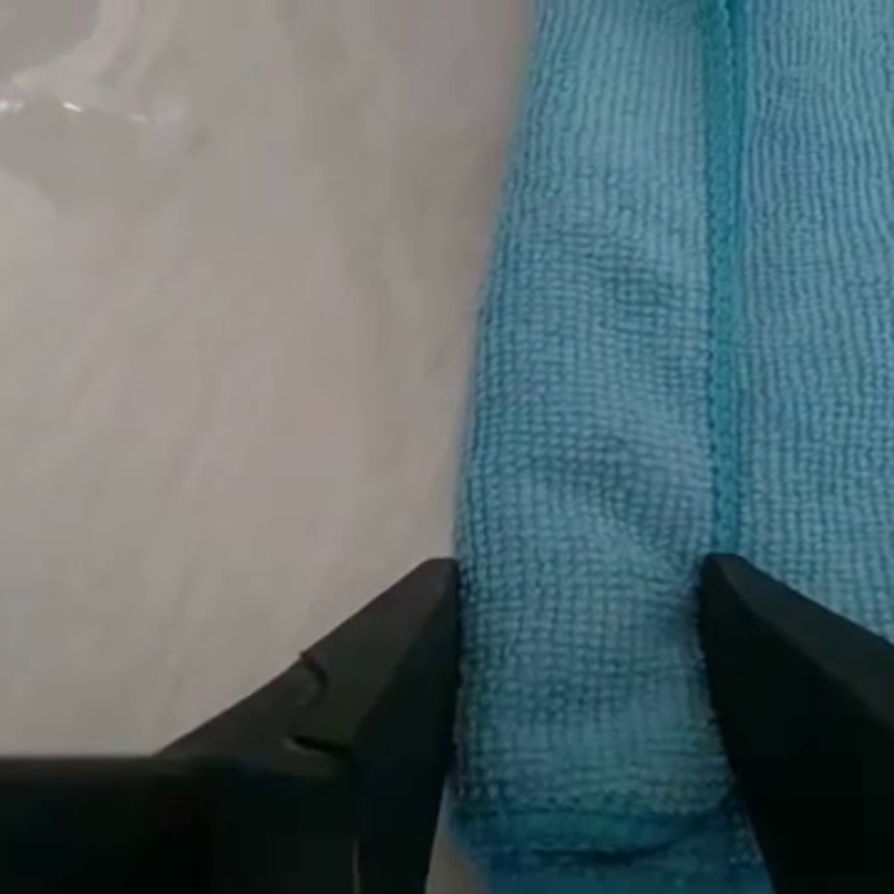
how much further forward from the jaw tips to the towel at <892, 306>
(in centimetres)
3.6
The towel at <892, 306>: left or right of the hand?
right
